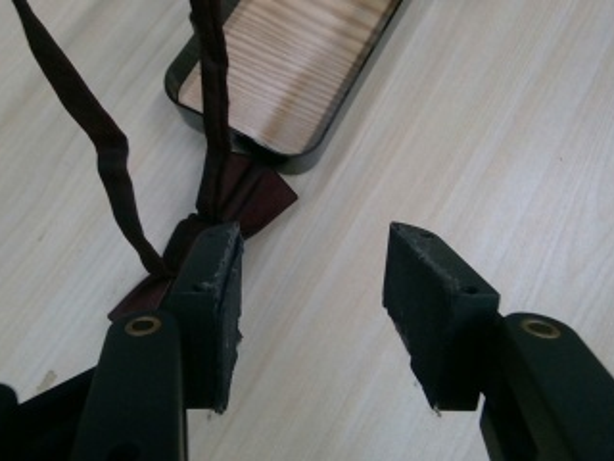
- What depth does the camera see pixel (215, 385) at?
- 7.5 centimetres
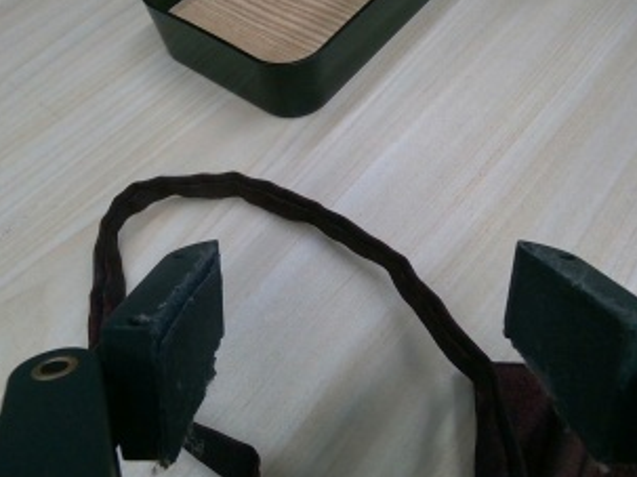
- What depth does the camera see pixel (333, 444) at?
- 14.2 centimetres
